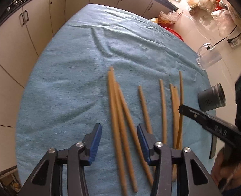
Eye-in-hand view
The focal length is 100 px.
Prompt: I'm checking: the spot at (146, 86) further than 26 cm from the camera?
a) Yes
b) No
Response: b) No

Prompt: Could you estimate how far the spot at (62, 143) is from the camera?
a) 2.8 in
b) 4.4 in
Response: b) 4.4 in

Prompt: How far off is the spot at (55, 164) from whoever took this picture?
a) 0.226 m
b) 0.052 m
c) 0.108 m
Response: b) 0.052 m

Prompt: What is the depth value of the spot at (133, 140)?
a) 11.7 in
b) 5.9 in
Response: b) 5.9 in

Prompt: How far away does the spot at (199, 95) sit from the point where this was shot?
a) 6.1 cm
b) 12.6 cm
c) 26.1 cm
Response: c) 26.1 cm

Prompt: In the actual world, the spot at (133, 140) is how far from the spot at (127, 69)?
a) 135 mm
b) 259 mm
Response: a) 135 mm

